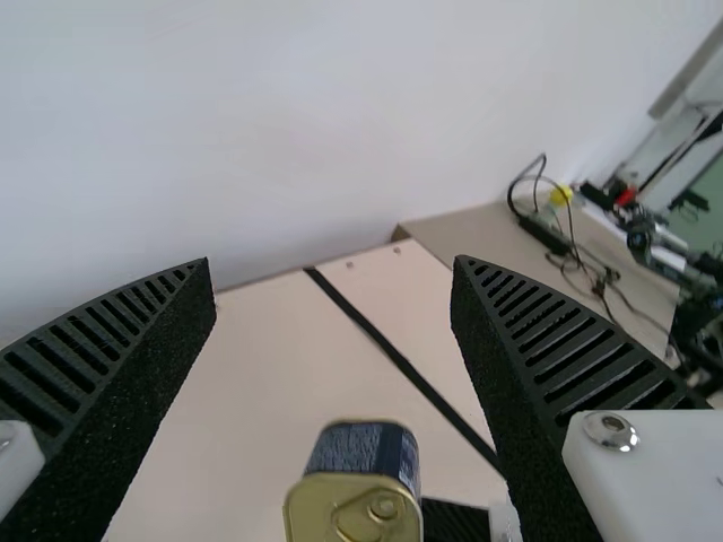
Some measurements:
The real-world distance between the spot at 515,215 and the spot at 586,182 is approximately 82 centimetres.
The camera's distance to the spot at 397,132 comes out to 71 centimetres.
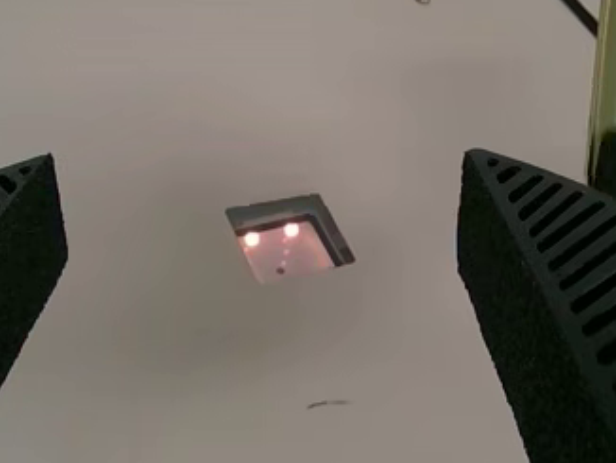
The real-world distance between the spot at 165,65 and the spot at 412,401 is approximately 26 centimetres.
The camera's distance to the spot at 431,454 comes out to 36 centimetres.
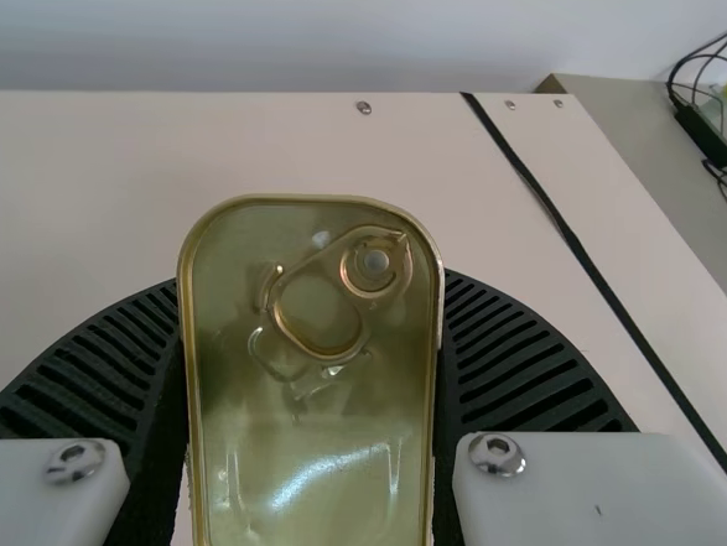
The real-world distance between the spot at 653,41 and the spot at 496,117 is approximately 57 centimetres.
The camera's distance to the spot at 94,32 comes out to 30 centimetres.
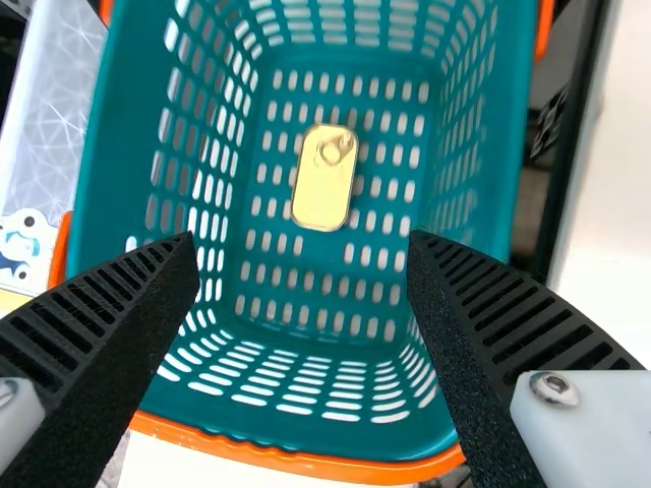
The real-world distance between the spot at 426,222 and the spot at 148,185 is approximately 25 centimetres.
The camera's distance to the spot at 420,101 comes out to 42 centimetres.
